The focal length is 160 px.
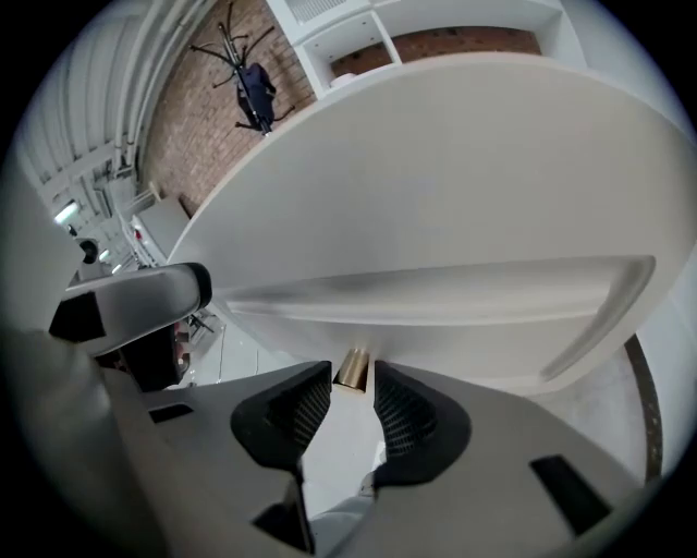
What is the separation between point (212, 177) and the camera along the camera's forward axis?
107.6 cm

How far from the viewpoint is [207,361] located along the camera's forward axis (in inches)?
40.67

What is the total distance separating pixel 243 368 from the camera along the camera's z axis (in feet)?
2.92

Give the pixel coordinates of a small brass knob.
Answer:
(351, 368)

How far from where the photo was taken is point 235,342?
1.13 meters

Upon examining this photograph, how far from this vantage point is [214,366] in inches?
38.25

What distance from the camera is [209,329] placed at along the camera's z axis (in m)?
1.39

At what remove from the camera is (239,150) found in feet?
2.89
